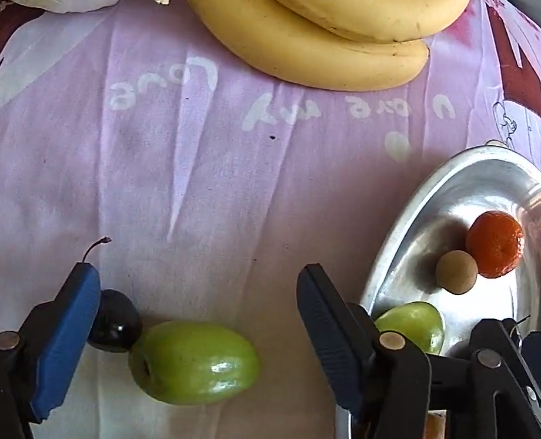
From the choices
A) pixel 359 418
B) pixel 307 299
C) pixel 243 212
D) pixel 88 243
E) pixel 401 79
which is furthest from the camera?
pixel 401 79

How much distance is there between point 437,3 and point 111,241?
20.7cm

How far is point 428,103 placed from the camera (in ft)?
0.712

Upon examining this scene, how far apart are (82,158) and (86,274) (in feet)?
0.232

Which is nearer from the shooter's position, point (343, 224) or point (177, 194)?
point (177, 194)

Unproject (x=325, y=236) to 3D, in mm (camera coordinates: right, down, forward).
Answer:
(28, 9, 180)

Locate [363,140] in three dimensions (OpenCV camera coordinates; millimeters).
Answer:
(53, -42, 194)

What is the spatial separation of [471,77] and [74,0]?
276 mm

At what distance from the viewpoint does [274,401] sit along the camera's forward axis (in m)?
0.163

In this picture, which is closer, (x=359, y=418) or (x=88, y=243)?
(x=359, y=418)

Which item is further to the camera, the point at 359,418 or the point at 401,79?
the point at 401,79

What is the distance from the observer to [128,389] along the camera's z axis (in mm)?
143

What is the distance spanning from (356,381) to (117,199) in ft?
0.404

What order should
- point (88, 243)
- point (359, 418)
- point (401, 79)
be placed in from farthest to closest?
point (401, 79), point (88, 243), point (359, 418)

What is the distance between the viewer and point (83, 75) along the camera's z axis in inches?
5.83

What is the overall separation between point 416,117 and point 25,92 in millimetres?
225

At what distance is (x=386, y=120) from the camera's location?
20.2 cm

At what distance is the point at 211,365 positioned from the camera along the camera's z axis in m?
0.127

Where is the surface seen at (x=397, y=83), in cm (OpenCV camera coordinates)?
(8.2, -8.1, 20.4)

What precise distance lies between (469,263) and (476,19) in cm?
23.0

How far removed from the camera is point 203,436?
150 mm

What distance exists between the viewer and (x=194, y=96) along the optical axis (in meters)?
0.166

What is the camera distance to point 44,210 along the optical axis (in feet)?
0.454
